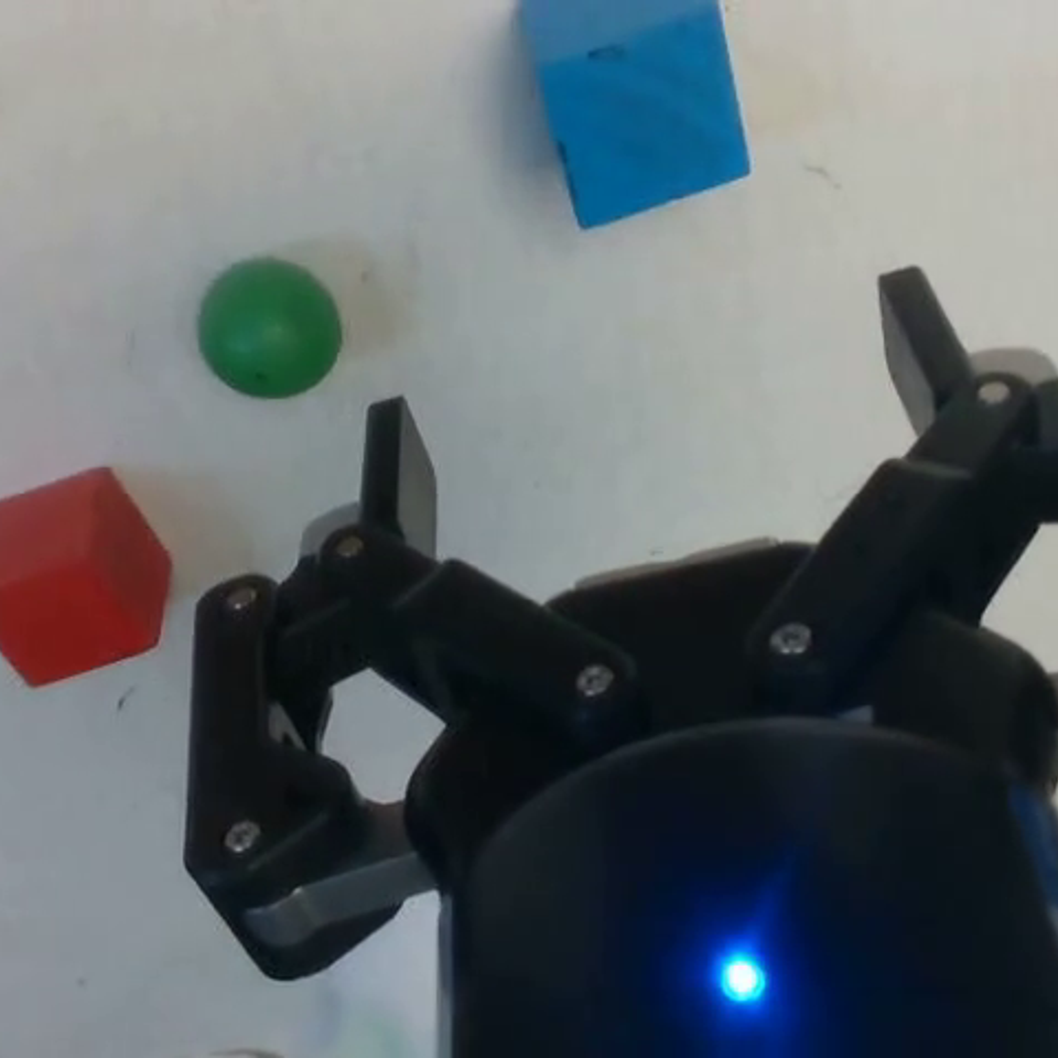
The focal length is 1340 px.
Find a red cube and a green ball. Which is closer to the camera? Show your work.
Red cube: at (65, 576), depth ≈ 44.3 cm
Green ball: at (270, 327), depth ≈ 40.2 cm
Compare the depths: 40.2 < 44.3
Closer to the camera: green ball
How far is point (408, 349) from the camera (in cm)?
45.5
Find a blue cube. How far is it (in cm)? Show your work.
Position in the image: (633, 100)
Opposite edges: (548, 115), (732, 81)
Apparent size = √((732 − 548)² + (115 − 81)²) = 187 px
Real size ≈ 4.7 cm
Depth = focal length × real size / apparent size = 1340 × 4.7 / 187 = 33.7 cm
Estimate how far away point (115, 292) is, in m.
0.43
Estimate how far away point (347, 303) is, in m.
0.44
